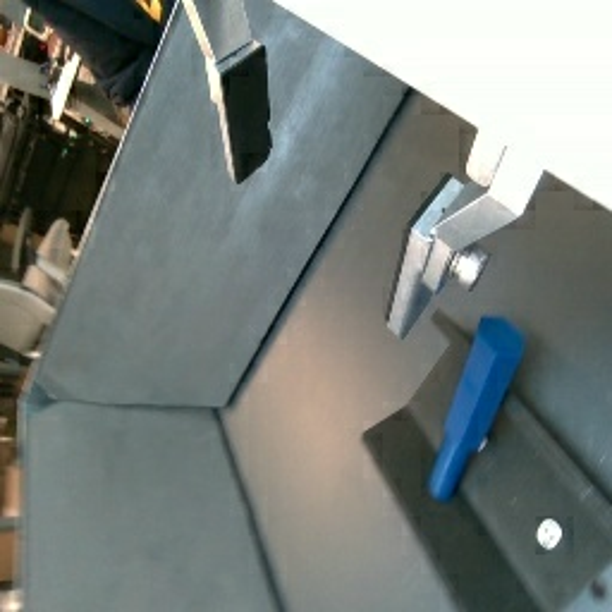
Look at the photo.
What depth does the camera see point (431, 154) at? Round it. Answer in a sentence. Looking through the camera, point (431, 154) is about 12 inches away.
Quick one: depth of point (464, 419)? Round it. Answer in a sentence. In this image, the depth of point (464, 419) is roughly 8 inches.
Find the depth of point (77, 213). Round it. Answer in a sentence. From the look of it, point (77, 213) is 112 inches from the camera.
